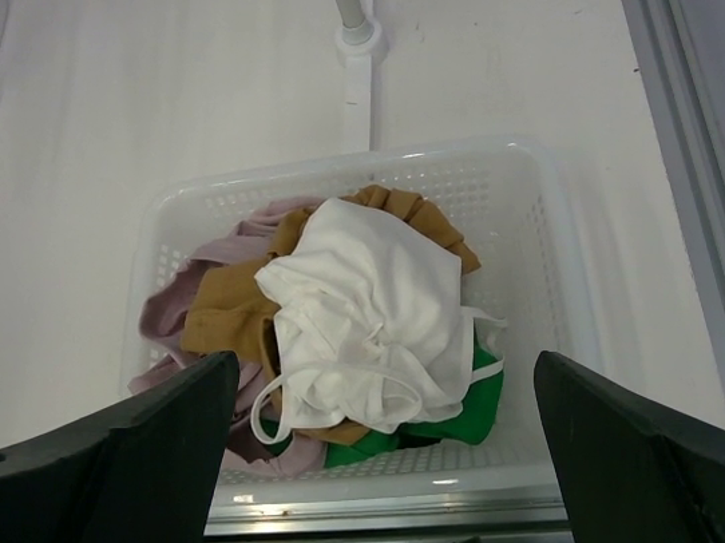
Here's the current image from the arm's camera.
* **point (573, 63) depth:** 55.4 cm
* **measured depth of the basket seen at (545, 222):** 40.5 cm
* **camera depth of point (11, 304):** 58.4 cm
* **depth order point (348, 344) vs point (367, 14) - farther:** point (367, 14)
* **distance from camera to point (75, 60):** 69.9 cm
* **point (137, 301) depth from viewpoint:** 43.1 cm
